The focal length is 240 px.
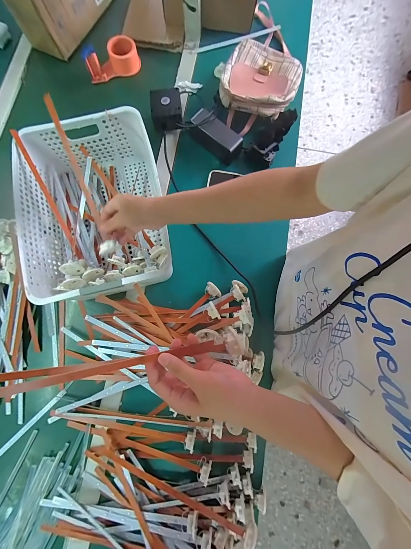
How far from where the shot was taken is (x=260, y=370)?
453 mm

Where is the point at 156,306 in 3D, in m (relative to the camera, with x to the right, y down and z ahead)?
(-0.104, 0.068, 0.495)

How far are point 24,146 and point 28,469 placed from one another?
625 millimetres

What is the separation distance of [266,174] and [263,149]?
0.276 meters

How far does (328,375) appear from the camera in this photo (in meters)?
0.264

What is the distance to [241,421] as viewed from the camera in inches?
10.00

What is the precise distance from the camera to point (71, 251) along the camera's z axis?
0.475m

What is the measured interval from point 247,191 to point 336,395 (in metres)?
0.267

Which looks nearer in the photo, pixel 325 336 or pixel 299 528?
pixel 325 336

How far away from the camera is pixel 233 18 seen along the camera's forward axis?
2.116ft

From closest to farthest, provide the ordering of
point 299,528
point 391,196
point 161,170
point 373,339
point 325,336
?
point 373,339 → point 391,196 → point 325,336 → point 161,170 → point 299,528

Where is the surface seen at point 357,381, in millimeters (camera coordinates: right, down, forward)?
(145, 102, 224)

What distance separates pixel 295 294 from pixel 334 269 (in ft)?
0.348

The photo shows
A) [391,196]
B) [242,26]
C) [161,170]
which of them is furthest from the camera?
[242,26]

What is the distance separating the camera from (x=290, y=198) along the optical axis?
31.2 cm

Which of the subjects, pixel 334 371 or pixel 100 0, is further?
pixel 100 0

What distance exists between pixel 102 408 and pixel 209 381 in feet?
1.099

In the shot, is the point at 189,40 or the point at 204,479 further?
the point at 189,40

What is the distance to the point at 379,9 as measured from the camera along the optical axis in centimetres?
161.0

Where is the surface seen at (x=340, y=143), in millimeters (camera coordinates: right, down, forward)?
(813, -792, 1422)

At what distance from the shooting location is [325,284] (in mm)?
301

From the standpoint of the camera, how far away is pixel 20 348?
49.2 cm

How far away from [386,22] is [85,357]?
2650mm
